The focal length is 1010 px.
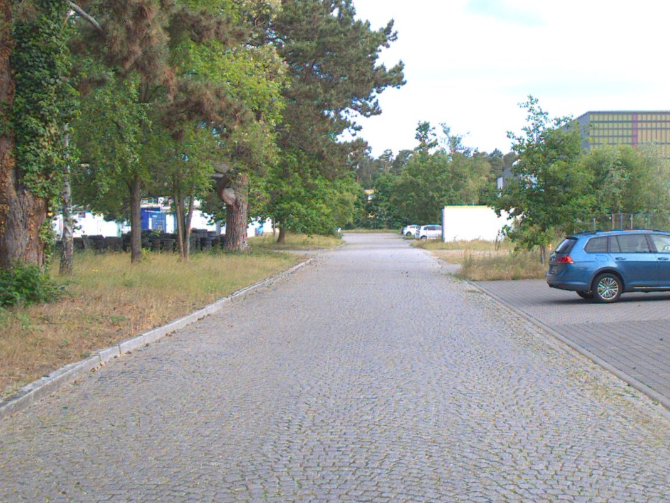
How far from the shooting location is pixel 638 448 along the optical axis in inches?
289

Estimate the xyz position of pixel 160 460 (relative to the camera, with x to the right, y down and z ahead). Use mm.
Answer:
(-1178, 1347, 6970)

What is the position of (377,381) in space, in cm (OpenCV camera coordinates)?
(43, 125, 1034)

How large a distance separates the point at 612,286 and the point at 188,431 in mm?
15158

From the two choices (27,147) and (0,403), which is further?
(27,147)

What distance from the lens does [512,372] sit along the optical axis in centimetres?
1113

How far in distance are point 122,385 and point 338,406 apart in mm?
2879

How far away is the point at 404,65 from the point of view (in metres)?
46.2

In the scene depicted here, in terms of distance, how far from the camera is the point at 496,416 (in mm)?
8495

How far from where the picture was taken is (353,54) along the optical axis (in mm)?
39866

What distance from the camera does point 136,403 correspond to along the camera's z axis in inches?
370

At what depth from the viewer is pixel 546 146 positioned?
106 feet

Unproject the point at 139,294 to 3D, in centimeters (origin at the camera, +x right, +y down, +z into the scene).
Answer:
(-335, 70, 1765)

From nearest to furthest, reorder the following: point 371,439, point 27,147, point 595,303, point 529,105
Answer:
point 371,439, point 27,147, point 595,303, point 529,105

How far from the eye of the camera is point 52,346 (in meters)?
12.1

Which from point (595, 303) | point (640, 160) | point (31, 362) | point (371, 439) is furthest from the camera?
point (640, 160)

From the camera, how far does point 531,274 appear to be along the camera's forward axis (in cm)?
3112

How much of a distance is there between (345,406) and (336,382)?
51.9 inches

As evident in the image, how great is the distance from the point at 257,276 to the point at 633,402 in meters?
20.7

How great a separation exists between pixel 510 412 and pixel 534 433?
38.4 inches

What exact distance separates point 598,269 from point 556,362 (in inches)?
385

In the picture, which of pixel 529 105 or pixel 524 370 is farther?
pixel 529 105

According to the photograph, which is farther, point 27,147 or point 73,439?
point 27,147
